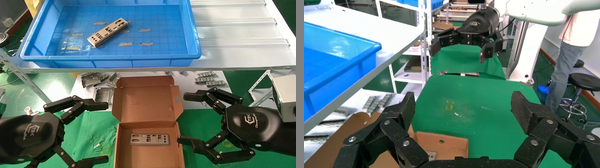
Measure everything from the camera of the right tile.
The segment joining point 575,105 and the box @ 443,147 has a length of 2.05 m.
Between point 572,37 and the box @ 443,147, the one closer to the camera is the box @ 443,147.
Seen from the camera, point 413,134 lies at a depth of 0.50 m.
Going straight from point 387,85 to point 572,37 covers 2.22 m.
